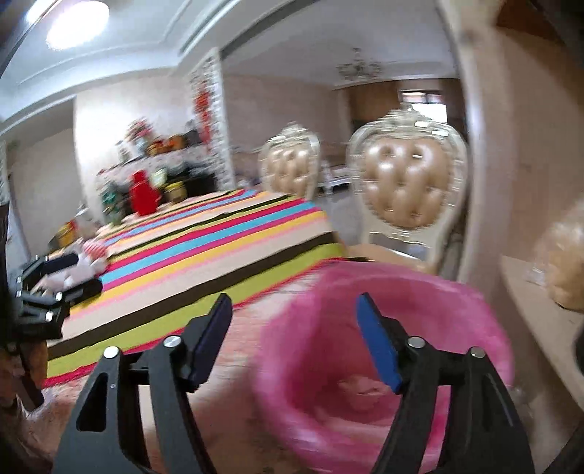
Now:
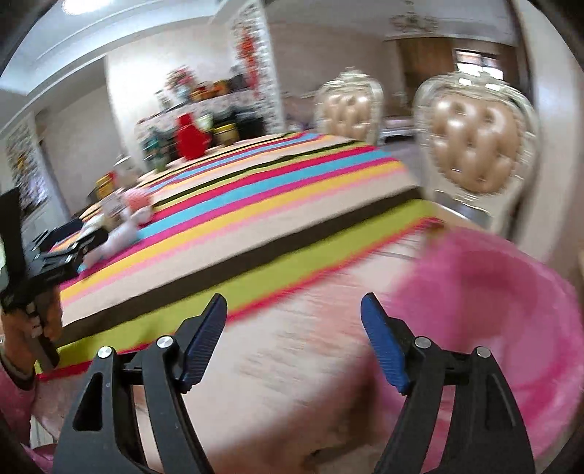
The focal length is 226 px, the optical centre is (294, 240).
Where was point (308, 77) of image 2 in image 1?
[259, 131]
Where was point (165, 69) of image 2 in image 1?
[126, 119]
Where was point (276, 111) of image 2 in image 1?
[226, 167]
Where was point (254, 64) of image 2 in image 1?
[208, 119]
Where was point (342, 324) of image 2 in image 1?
[238, 343]
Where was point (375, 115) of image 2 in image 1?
[313, 167]
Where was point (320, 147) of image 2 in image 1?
[254, 204]
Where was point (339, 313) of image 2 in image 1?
[238, 336]
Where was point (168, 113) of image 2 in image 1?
[126, 166]
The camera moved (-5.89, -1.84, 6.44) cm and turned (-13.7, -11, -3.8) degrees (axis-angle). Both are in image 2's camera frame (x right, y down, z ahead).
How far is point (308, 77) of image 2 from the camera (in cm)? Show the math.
Same point in image 1: (259, 131)
Lens distortion: too large to triangulate
Depth by eye ≈ 307.3 cm
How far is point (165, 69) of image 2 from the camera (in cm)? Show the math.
Same point in image 1: (126, 119)
Lens distortion: too large to triangulate
Depth by eye ≈ 193.4 cm
